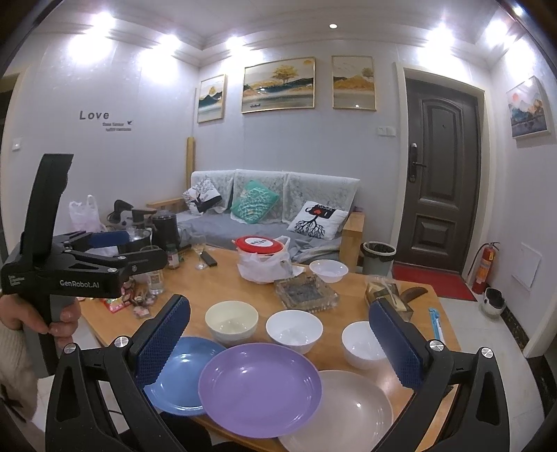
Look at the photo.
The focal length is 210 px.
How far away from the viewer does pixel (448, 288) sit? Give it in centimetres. About 145.6 cm.
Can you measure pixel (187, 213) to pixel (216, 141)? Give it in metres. About 0.884 m.
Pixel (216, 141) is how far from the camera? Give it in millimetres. About 2213 mm.
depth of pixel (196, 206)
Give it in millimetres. About 2119 mm.
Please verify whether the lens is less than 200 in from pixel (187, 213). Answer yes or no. Yes.
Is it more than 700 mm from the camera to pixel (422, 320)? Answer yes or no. No.
